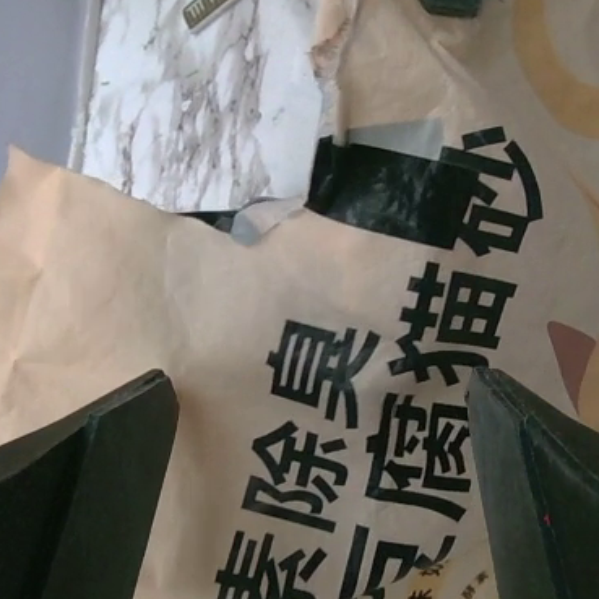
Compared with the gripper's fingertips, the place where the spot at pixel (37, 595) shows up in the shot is lower.
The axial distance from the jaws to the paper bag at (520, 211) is 3.2 centimetres.
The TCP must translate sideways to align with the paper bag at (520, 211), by 4.8 centimetres to the right.
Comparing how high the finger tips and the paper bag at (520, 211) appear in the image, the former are lower.
